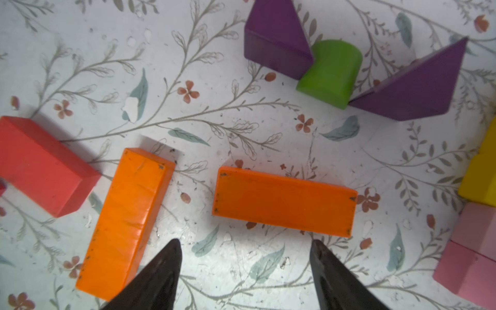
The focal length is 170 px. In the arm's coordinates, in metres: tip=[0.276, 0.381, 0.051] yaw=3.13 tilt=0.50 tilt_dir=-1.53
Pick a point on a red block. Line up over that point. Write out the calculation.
Red block: pixel (40, 166)
Spot straight below the gripper: (248, 229)
Offset right in the image ≈ -0.129 m
Offset up in the image ≈ 0.042 m
Image right, in the arm's axes = (cos(yaw), sin(yaw)) = (cos(3.13), sin(3.13)) = (-1.000, 0.012)
Image up, in the arm's axes = (-sin(yaw), cos(yaw)) = (-0.012, -1.000)
Move = offset right · image right + offset up · image up = -0.129 · (-1.000, 0.012) + 0.042 · (-0.012, -1.000) = (0.128, -0.044) m
Target = tip + move = (0.276, 0.381) + (0.128, -0.044) = (0.404, 0.337) m
Length of the move = √(0.128² + (-0.044)²) = 0.135 m
Lined up before the move (within 0.02 m)? 0.135 ≥ 0.02, so no
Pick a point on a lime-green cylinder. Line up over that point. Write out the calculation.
Lime-green cylinder: pixel (331, 71)
Spot straight below the gripper: (248, 229)
Offset right in the image ≈ 0.050 m
Offset up in the image ≈ 0.098 m
Image right, in the arm's axes = (cos(yaw), sin(yaw)) = (cos(3.13), sin(3.13)) = (-1.000, 0.012)
Image up, in the arm's axes = (-sin(yaw), cos(yaw)) = (-0.012, -1.000)
Move = offset right · image right + offset up · image up = 0.050 · (-1.000, 0.012) + 0.098 · (-0.012, -1.000) = (-0.051, -0.097) m
Target = tip + move = (0.276, 0.381) + (-0.051, -0.097) = (0.225, 0.284) m
Length of the move = √((-0.051)² + (-0.097)²) = 0.110 m
Lined up before the move (within 0.02 m)? 0.110 ≥ 0.02, so no
